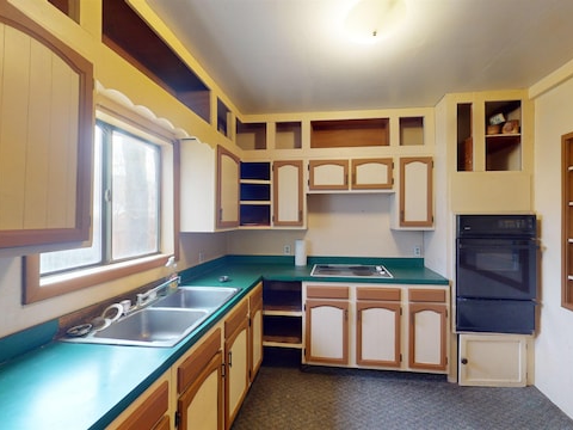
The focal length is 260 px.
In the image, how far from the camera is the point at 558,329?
1.70 meters

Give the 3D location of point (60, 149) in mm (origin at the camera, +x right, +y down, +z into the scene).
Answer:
(-681, -199, 872)

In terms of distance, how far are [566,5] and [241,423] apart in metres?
2.96

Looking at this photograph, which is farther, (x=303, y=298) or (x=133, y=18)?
(x=303, y=298)

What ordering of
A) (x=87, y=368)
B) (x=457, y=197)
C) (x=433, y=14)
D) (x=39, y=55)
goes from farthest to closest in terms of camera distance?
(x=457, y=197) > (x=433, y=14) > (x=87, y=368) > (x=39, y=55)

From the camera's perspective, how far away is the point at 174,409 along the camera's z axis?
109 centimetres

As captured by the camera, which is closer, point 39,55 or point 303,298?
point 39,55

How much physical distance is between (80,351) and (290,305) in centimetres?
164

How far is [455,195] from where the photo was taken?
80.3 inches

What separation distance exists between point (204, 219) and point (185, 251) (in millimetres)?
347

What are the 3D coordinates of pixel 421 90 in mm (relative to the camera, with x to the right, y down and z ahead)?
(1122, -1023, 2054)

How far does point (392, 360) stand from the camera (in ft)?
6.92

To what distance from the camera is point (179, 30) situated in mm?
1504

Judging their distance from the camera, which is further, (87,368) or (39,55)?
(87,368)

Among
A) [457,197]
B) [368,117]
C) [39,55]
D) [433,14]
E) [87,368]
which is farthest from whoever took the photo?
[368,117]

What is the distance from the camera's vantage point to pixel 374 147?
2459mm

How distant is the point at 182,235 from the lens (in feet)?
7.12

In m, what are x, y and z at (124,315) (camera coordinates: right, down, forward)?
(-0.83, 0.52, 1.45)

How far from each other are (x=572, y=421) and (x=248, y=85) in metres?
3.27

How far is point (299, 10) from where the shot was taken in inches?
51.3

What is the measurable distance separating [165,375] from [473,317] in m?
2.13

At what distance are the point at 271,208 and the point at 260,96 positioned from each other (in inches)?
40.1

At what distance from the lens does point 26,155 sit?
31.0 inches
